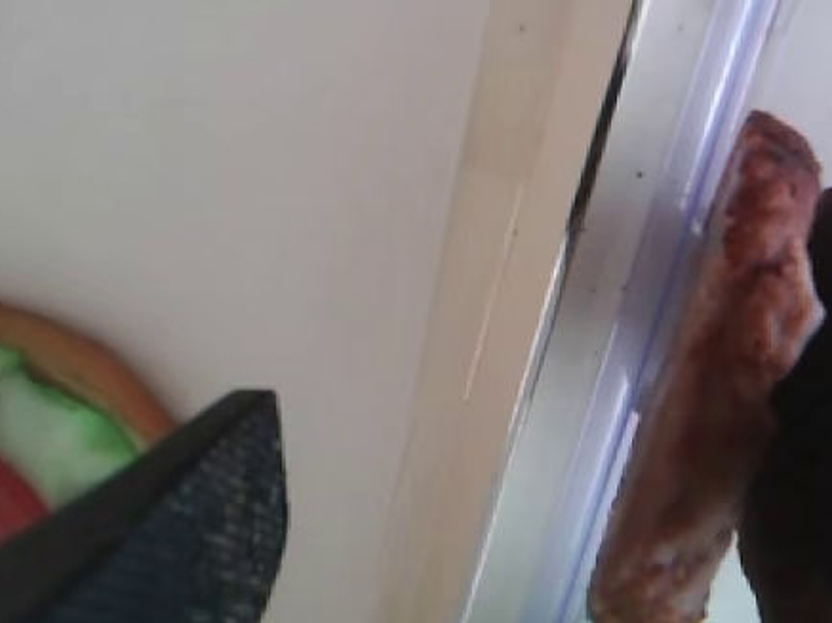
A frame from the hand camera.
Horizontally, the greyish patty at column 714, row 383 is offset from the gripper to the right.
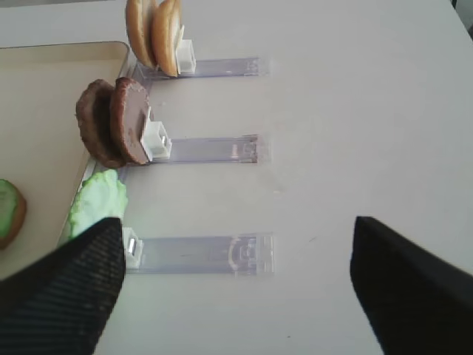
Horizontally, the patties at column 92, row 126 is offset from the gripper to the left.
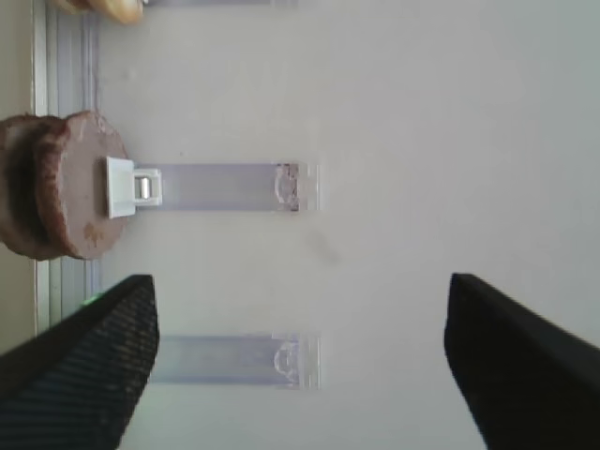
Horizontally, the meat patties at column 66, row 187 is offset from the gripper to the left.
